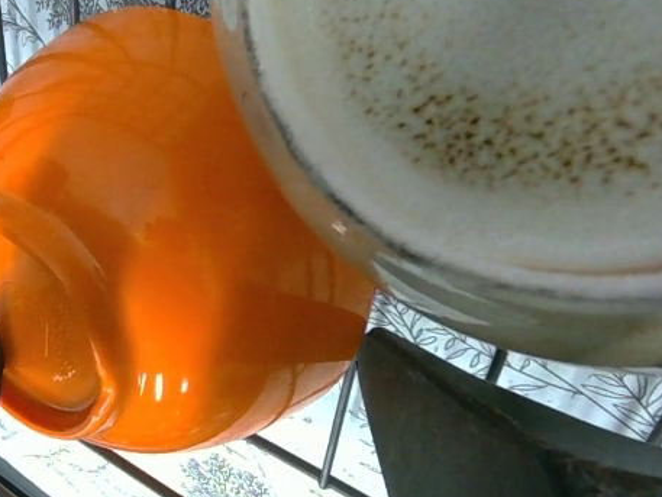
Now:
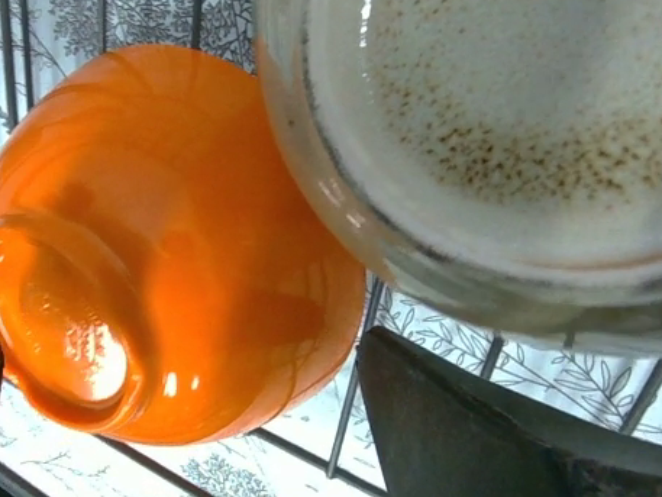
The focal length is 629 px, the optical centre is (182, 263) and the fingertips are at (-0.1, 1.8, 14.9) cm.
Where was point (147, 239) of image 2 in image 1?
[124, 226]
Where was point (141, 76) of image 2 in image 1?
[120, 41]
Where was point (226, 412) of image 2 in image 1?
[222, 415]
